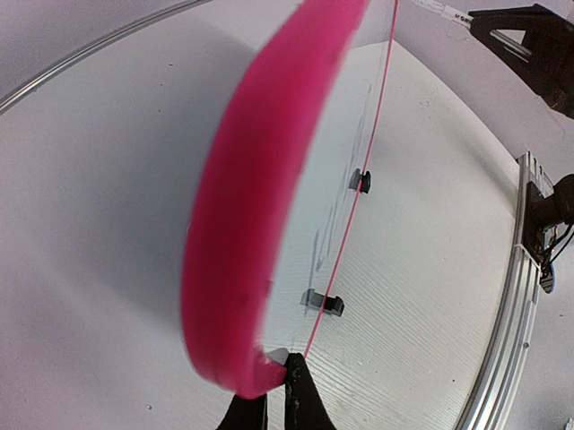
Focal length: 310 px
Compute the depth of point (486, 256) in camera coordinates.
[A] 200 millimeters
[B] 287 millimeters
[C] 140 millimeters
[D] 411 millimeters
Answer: D
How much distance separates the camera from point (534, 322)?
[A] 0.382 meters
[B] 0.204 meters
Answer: A
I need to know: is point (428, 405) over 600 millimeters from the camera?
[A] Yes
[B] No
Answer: B
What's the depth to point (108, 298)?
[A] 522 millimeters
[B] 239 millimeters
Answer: B
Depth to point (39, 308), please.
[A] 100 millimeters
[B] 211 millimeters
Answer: B
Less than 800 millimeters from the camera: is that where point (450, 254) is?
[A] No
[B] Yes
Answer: B
